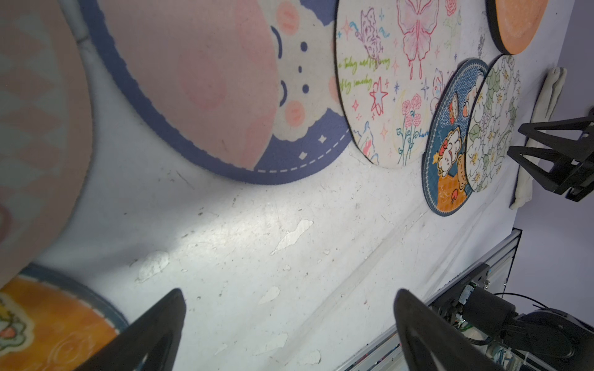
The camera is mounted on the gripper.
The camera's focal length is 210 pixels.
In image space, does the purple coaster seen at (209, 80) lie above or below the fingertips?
In the picture, the purple coaster seen at (209, 80) is above the fingertips.
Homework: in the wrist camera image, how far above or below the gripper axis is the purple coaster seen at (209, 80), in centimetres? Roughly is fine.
8 centimetres up in the wrist view.
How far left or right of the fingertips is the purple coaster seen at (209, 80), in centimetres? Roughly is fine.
4 centimetres left, approximately.
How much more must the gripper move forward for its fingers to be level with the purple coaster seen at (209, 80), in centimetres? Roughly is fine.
It's 6 centimetres.
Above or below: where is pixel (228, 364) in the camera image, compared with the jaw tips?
Pixel (228, 364) appears below the jaw tips in the camera image.
